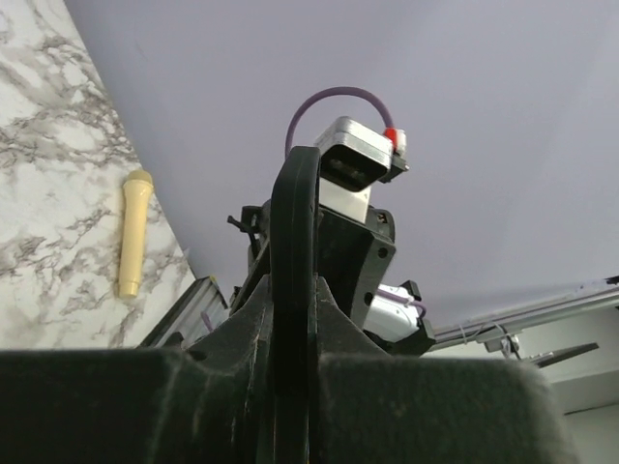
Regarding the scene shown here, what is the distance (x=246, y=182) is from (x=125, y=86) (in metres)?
0.299

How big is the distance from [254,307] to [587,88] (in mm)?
823

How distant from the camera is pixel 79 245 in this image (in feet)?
1.765

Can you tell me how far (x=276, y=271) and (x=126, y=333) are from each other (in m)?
0.562

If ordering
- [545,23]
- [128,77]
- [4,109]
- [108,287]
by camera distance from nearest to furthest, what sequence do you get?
1. [4,109]
2. [108,287]
3. [545,23]
4. [128,77]

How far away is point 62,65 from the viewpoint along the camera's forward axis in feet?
2.010

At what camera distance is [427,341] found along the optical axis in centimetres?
48.7

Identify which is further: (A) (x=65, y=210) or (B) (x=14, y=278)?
(A) (x=65, y=210)

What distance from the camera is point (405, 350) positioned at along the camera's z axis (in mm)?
502

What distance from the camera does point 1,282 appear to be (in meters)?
0.415

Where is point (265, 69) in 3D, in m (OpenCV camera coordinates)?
(-0.088, -0.317, 0.713)

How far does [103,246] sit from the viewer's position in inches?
22.96

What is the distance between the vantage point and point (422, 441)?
0.096ft

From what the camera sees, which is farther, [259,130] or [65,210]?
[259,130]

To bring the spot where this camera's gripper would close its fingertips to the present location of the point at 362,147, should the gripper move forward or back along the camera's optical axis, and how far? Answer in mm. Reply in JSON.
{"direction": "forward", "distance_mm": 86}

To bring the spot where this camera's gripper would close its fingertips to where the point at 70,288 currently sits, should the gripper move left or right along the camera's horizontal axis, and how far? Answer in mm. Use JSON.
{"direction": "left", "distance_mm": 316}

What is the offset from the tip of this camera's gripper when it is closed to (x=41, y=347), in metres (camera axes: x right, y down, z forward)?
(-0.310, 0.111, 0.288)

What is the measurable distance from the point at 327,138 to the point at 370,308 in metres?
0.266

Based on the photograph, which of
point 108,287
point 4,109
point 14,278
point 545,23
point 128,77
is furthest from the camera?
point 128,77

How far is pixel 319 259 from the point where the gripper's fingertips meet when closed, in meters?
0.116

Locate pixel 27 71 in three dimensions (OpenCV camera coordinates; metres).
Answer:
(-0.409, -0.238, 0.539)

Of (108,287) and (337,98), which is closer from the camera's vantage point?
(108,287)

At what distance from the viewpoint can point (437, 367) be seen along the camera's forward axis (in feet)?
0.109

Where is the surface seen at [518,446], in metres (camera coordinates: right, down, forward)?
(0.016, 0.016, 0.029)

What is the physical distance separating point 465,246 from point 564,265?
0.704 ft

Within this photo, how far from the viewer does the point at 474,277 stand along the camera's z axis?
0.825 meters
